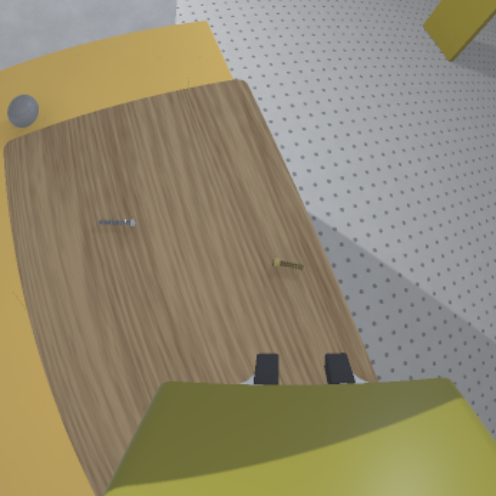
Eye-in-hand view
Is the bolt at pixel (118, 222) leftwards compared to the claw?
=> Yes
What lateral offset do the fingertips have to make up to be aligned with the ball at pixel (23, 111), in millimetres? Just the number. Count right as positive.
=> -297
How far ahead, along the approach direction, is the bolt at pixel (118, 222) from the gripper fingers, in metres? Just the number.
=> 0.188
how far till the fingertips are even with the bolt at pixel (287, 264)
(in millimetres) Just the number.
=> 210
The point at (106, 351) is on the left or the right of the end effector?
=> left
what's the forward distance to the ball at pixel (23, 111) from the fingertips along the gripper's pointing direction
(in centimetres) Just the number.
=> 19.2
